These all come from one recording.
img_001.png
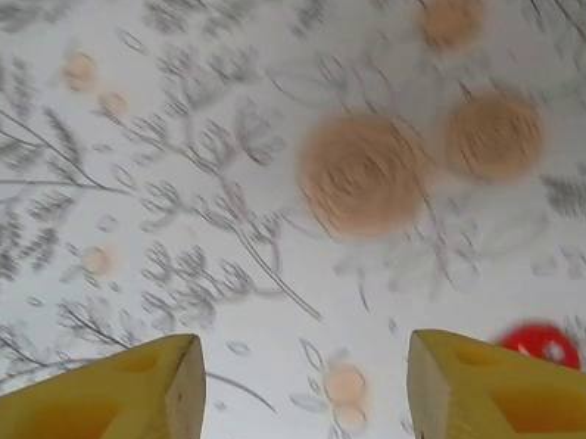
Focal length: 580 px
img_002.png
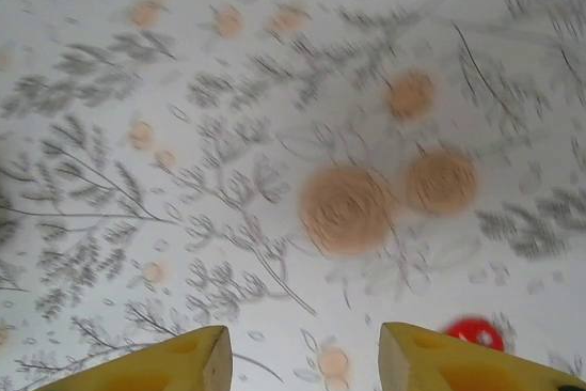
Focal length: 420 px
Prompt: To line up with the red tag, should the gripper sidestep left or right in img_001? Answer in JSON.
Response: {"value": "right"}

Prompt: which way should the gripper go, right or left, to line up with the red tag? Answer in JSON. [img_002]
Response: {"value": "right"}

